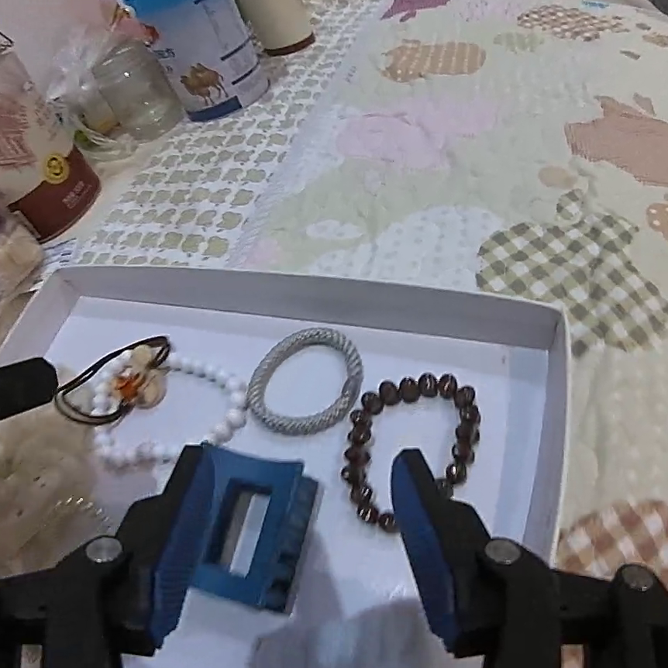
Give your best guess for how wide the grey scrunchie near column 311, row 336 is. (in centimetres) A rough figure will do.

6 centimetres.

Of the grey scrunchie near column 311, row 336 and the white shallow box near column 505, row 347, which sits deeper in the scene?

The grey scrunchie.

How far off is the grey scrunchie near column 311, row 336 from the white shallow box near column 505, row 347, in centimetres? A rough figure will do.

10 centimetres.

